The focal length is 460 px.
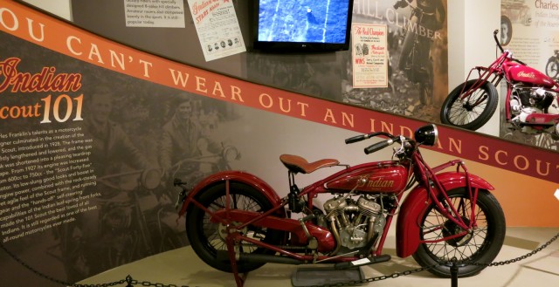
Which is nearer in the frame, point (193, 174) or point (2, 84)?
point (2, 84)

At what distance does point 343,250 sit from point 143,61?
217 centimetres

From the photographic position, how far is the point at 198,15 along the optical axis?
13.3 ft

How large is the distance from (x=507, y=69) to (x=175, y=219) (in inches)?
139

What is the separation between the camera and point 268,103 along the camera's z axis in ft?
13.6

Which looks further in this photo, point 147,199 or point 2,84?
point 147,199

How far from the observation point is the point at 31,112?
3023 mm

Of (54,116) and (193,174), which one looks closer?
(54,116)

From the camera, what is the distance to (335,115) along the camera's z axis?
4230mm

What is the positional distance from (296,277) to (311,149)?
1317 millimetres

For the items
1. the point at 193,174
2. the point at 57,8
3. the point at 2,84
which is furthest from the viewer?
the point at 193,174

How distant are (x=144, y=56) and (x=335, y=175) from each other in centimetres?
183

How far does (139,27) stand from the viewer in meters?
3.79

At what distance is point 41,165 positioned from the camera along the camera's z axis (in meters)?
3.07

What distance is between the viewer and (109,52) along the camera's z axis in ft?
11.5

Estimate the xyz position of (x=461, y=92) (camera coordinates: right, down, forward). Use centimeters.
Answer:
(189, -53, 475)

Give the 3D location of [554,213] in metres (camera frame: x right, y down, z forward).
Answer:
(2.53, 0.64, 4.21)

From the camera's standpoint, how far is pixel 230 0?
4207 millimetres

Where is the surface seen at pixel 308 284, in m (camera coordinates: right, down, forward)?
(0.21, 1.00, 3.24)

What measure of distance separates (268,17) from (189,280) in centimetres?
240

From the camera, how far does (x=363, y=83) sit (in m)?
4.89

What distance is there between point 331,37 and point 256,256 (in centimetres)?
236

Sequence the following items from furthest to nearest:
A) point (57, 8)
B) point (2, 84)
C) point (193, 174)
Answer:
1. point (193, 174)
2. point (57, 8)
3. point (2, 84)
